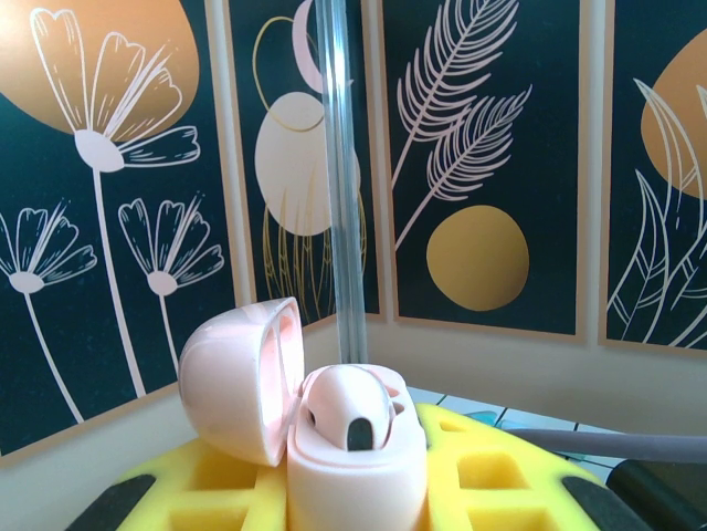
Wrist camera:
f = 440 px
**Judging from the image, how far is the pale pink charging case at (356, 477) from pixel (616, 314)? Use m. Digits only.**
0.697

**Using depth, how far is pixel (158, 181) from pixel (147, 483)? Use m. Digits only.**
0.551

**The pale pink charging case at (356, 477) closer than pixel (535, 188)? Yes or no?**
yes

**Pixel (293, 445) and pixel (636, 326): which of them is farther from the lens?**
pixel (636, 326)

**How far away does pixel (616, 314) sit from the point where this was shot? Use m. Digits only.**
0.633

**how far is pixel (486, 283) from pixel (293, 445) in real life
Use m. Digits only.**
0.715

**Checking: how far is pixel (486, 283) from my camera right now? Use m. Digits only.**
0.737

